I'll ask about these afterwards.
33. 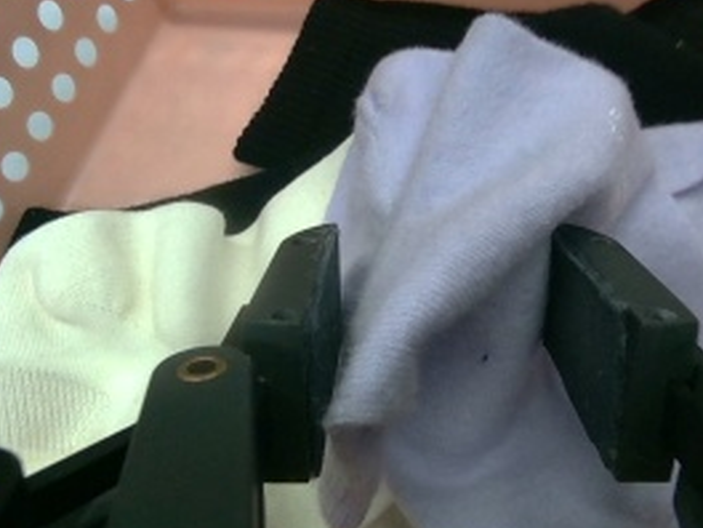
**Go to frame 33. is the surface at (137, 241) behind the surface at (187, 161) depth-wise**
no

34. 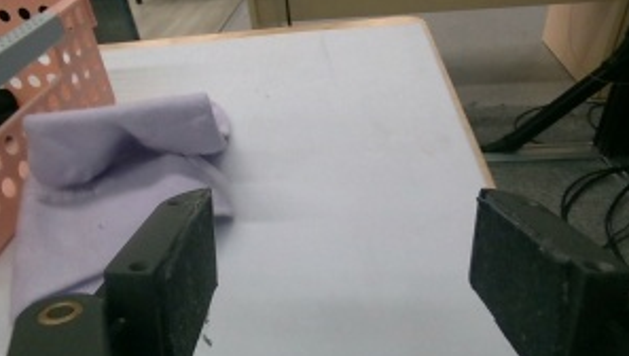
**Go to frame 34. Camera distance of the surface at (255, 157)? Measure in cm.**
about 26.5 cm

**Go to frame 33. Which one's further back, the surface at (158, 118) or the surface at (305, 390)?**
the surface at (158, 118)

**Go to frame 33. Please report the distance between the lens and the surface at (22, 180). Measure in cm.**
about 18.0 cm

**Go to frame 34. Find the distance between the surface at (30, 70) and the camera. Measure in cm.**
about 33.1 cm

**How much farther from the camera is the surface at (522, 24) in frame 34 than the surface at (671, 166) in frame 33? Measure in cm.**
199.7 cm

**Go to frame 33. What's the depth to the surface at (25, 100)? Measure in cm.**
about 17.6 cm

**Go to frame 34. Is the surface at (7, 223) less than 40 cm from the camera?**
yes

